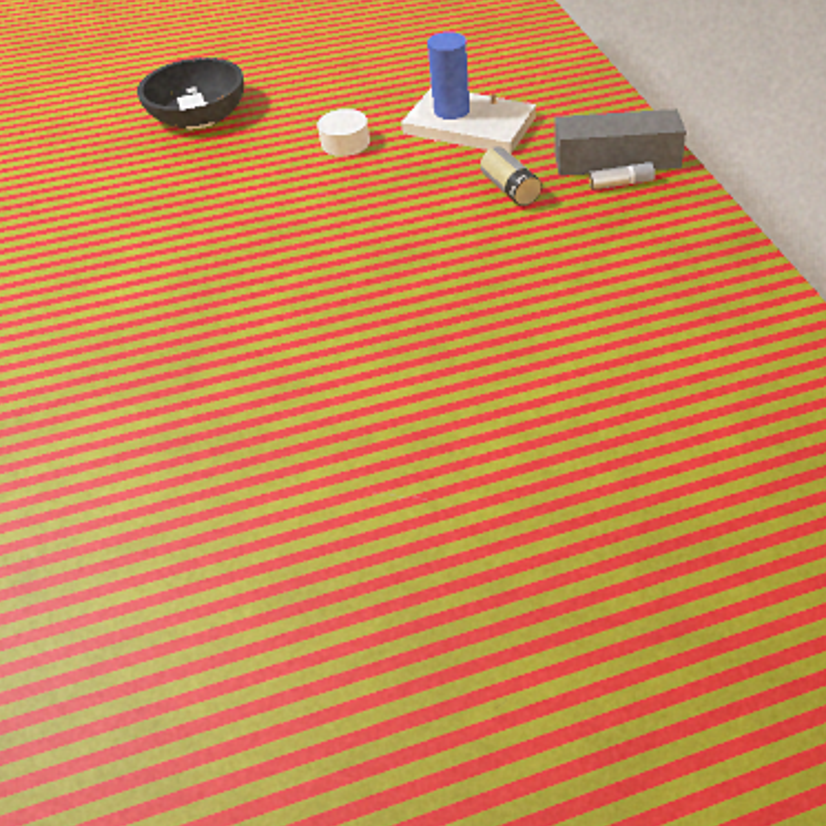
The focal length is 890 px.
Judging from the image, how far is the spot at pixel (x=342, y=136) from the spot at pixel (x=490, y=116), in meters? Roughly 0.127 metres.
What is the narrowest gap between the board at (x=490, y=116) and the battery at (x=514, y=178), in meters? Roughly 0.022 metres.
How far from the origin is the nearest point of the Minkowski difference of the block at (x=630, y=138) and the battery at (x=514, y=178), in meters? Roughly 0.029 metres.
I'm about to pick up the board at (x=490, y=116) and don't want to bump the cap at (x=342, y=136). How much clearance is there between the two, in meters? Roughly 0.029 metres.
